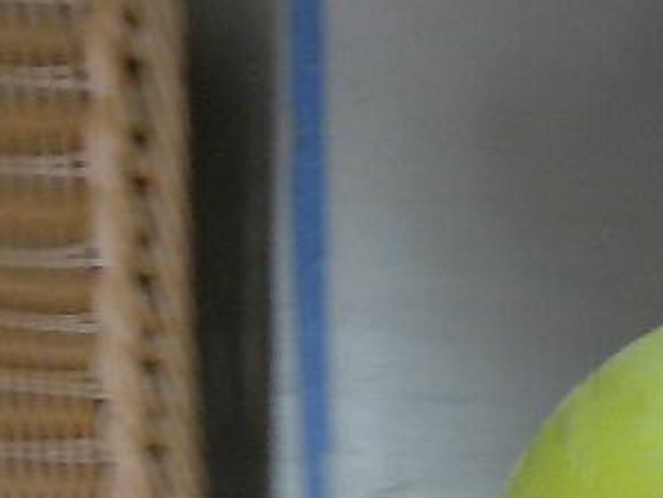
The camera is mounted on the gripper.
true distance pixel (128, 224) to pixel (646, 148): 14 cm.
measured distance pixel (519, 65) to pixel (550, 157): 3 cm.
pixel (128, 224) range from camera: 26 cm.
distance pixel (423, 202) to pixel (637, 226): 6 cm.
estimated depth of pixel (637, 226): 29 cm.
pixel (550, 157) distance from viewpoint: 29 cm.
